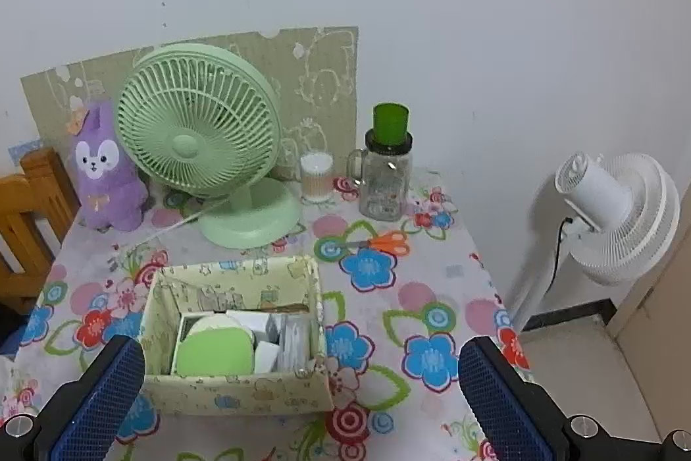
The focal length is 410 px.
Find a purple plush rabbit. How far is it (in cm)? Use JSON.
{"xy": [103, 171], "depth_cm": 61.8}
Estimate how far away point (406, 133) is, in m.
0.575
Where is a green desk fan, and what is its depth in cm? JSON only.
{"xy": [201, 135], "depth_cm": 45.4}
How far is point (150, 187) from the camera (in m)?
0.766
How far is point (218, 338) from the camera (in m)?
0.441
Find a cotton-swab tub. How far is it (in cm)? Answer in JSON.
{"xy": [317, 175], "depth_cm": 67.1}
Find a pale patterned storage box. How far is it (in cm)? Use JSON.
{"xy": [231, 396], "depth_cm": 38.1}
